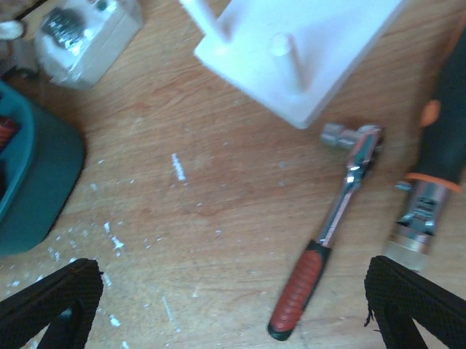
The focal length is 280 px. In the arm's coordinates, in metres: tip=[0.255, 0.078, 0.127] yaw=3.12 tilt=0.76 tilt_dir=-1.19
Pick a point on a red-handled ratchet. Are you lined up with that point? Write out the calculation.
Red-handled ratchet: pixel (328, 240)
Going straight down, the gripper lands at: (293, 252)
Gap right in the picture ≈ 0.025 m
Gap up in the picture ≈ 0.009 m
Picture right, in the arm's axes = (cos(yaw), sin(yaw)) = (cos(3.12), sin(3.12)) = (-1.000, 0.022)
Picture up, in the arm's axes = (-sin(yaw), cos(yaw)) = (-0.022, -1.000)
Move = gap right · picture right + gap up · picture up = 0.025 · (-1.000, 0.022) + 0.009 · (-0.022, -1.000) = (-0.025, -0.008) m
Goal = tip + move = (0.255, 0.078) + (-0.025, -0.008) = (0.230, 0.070) m
Length of the move = √((-0.025)² + (-0.008)²) = 0.026 m
Lined up (within 0.02 m)? 0.026 ≥ 0.02, so no
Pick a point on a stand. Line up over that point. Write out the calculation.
Stand: pixel (306, 51)
Going straight down, the gripper lands at: (293, 252)
Gap right in the picture ≈ 0.020 m
Gap up in the picture ≈ 0.145 m
Picture right, in the arm's axes = (cos(yaw), sin(yaw)) = (cos(3.12), sin(3.12)) = (-1.000, 0.022)
Picture up, in the arm's axes = (-sin(yaw), cos(yaw)) = (-0.022, -1.000)
Move = gap right · picture right + gap up · picture up = 0.020 · (-1.000, 0.022) + 0.145 · (-0.022, -1.000) = (-0.023, -0.145) m
Goal = tip + move = (0.255, 0.078) + (-0.023, -0.145) = (0.232, -0.067) m
Length of the move = √((-0.023)² + (-0.145)²) = 0.147 m
Lined up before moving (within 0.02 m)? 0.147 ≥ 0.02, so no
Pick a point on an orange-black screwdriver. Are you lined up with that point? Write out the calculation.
Orange-black screwdriver: pixel (429, 167)
Going straight down, the gripper lands at: (293, 252)
Gap right in the picture ≈ 0.084 m
Gap up in the picture ≈ 0.049 m
Picture right, in the arm's axes = (cos(yaw), sin(yaw)) = (cos(3.12), sin(3.12)) = (-1.000, 0.022)
Picture up, in the arm's axes = (-sin(yaw), cos(yaw)) = (-0.022, -1.000)
Move = gap right · picture right + gap up · picture up = 0.084 · (-1.000, 0.022) + 0.049 · (-0.022, -1.000) = (-0.085, -0.047) m
Goal = tip + move = (0.255, 0.078) + (-0.085, -0.047) = (0.170, 0.031) m
Length of the move = √((-0.085)² + (-0.047)²) = 0.097 m
Lined up (within 0.02 m)? 0.097 ≥ 0.02, so no
